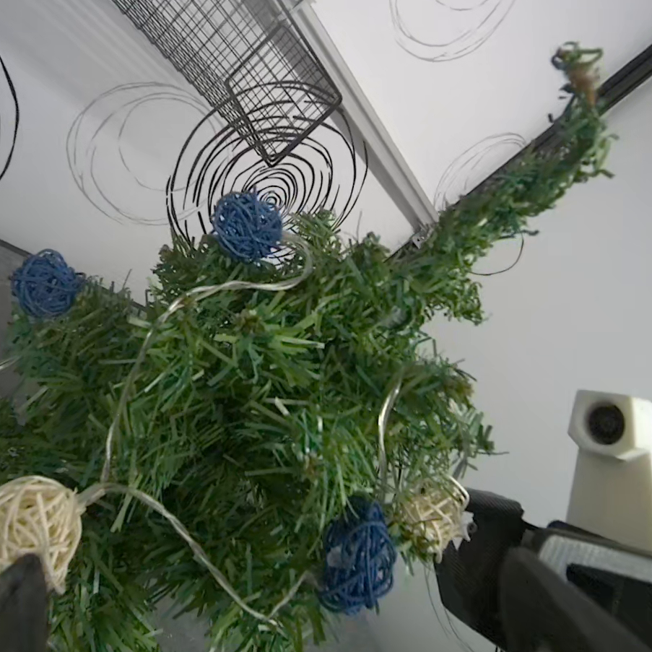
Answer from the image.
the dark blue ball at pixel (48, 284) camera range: 22.2 centimeters
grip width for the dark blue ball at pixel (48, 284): 2.8 centimeters
